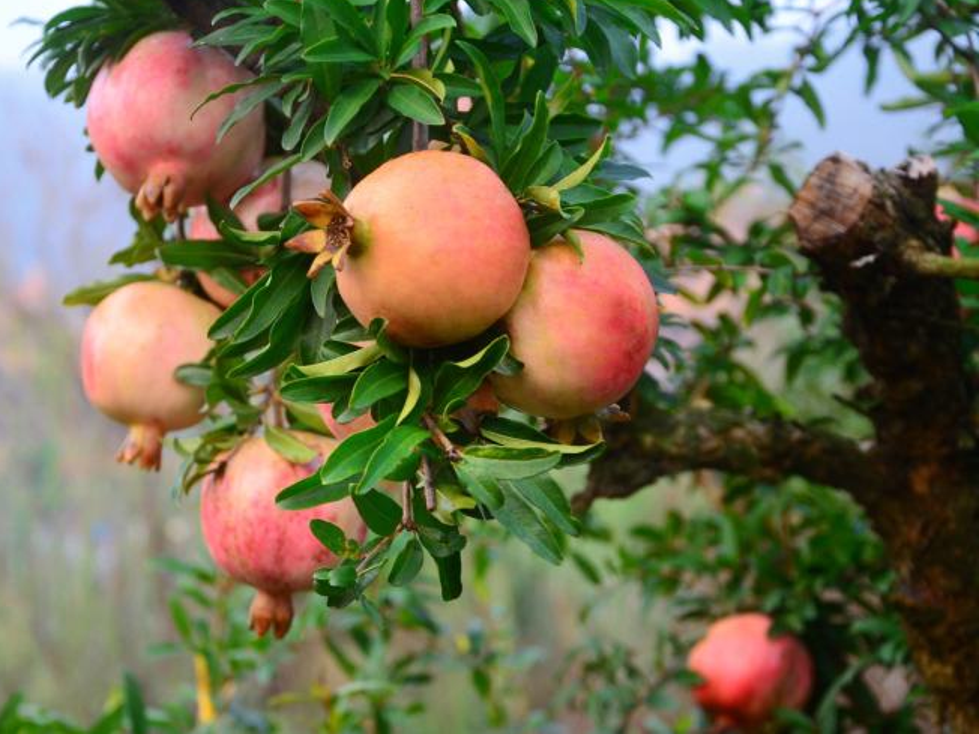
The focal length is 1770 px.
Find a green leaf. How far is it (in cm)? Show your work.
Pixel: (530, 439)
Endpoints: (482, 427), (596, 452)
Size in pixels = √((596 − 482)² + (452 − 427)²) = 117 px
True size ≈ 5.5 cm
Depth = focal length × true size ÷ size in pixels = 1770 × 5.5 ÷ 117 = 83.2 cm
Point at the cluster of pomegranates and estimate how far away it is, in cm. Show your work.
Pixel: (383, 270)
Endpoints: (113, 293), (644, 360)
Size in pixels = √((644 − 113)² + (360 − 293)²) = 535 px
True size ≈ 25.1 cm
Depth = focal length × true size ÷ size in pixels = 1770 × 25.1 ÷ 535 = 83.0 cm
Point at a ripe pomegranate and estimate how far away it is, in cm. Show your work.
Pixel: (424, 246)
Endpoints: (292, 240), (526, 261)
Size in pixels = √((526 − 292)² + (261 − 240)²) = 235 px
True size ≈ 10.5 cm
Depth = focal length × true size ÷ size in pixels = 1770 × 10.5 ÷ 235 = 79.1 cm
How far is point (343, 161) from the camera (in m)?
0.865
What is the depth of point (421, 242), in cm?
78.0
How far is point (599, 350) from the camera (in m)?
0.812
